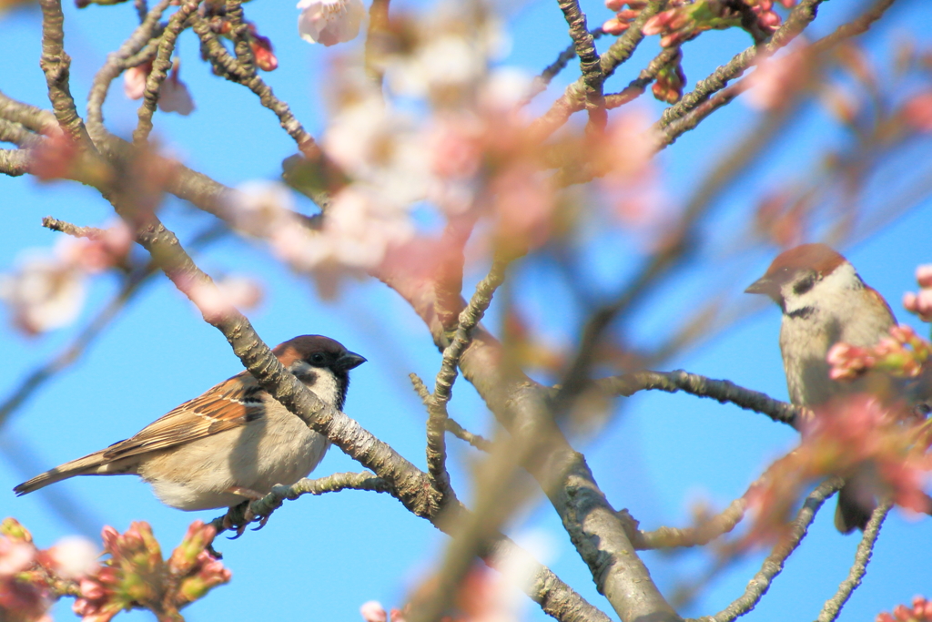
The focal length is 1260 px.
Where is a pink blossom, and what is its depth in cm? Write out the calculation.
Position in the image: (226, 297)
Opposite edges: (192, 300), (261, 290)
Span in the image = sqrt((261 - 192)^2 + (300 - 290)^2) = 70 px
Actual span: about 2.5 cm
Distance from the camera = focal length * actual span / span in the image = 1260 * 2.5 / 70 = 45.0 cm
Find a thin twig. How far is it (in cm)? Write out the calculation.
Position in the image: (451, 377)
Opposite edges: (440, 504), (496, 260)
Span in the image = sqrt((496 - 440)^2 + (504 - 260)^2) = 250 px
Actual span: about 8.7 cm
Distance from the camera = focal length * actual span / span in the image = 1260 * 8.7 / 250 = 43.8 cm
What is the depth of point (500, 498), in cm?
33.0
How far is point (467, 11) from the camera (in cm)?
33.8
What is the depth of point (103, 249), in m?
0.431
